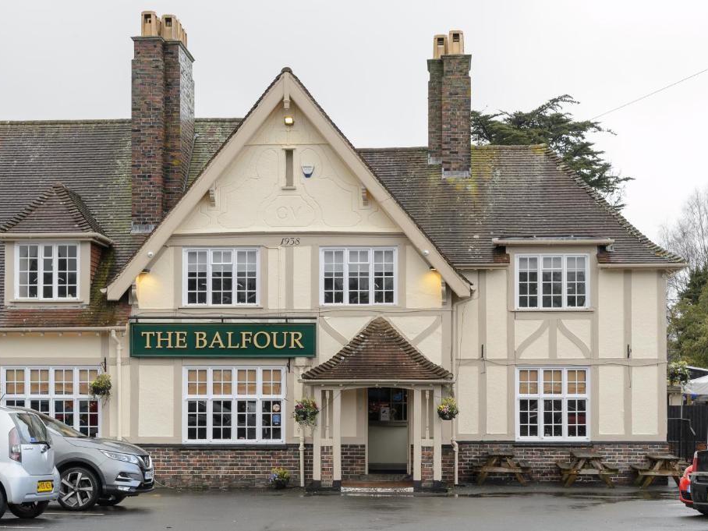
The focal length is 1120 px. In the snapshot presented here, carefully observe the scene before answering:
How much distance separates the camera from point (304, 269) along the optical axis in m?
24.0

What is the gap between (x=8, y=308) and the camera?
2424 centimetres

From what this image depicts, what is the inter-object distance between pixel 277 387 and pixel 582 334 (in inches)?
267

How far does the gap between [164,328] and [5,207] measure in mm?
5380

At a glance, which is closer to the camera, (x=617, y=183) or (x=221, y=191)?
(x=221, y=191)

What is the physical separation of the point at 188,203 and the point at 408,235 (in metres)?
4.65

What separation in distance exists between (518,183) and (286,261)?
6166 mm

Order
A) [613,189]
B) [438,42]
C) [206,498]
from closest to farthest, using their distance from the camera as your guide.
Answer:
[206,498]
[438,42]
[613,189]

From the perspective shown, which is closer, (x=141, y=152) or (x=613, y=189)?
(x=141, y=152)

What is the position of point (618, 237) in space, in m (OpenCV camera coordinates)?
(5.92, -0.63, 25.05)

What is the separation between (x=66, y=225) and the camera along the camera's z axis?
24.1 metres

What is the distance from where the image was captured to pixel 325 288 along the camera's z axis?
24.1 m

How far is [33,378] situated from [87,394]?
4.06 ft

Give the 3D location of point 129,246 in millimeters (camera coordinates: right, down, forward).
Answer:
(-5039, -438, 25334)

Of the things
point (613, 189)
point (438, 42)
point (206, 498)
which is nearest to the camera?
point (206, 498)

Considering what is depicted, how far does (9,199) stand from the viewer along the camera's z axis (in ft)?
86.5

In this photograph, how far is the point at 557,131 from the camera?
47765 millimetres

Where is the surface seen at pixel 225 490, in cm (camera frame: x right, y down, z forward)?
(-268, 469, 2351)

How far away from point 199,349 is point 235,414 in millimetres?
1569

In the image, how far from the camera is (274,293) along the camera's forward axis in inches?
946

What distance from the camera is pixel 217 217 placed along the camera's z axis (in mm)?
23993

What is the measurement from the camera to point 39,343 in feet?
79.2
